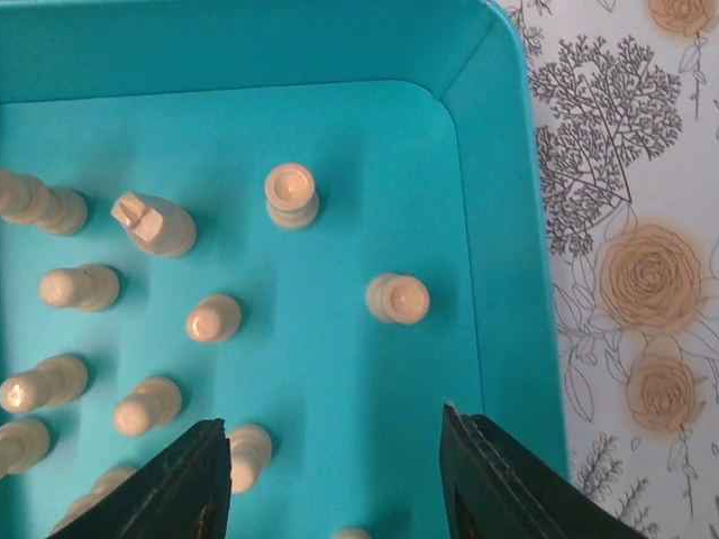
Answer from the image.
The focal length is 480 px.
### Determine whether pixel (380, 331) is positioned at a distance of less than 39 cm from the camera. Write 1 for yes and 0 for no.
1

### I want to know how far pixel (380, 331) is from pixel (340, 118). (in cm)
approx. 7.4 cm

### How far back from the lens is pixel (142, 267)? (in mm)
approx. 156 mm

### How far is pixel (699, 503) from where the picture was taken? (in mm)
approx. 176 mm

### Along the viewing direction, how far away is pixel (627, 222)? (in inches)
approx. 7.0 in

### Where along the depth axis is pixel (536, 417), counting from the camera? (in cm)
approx. 12.5 cm

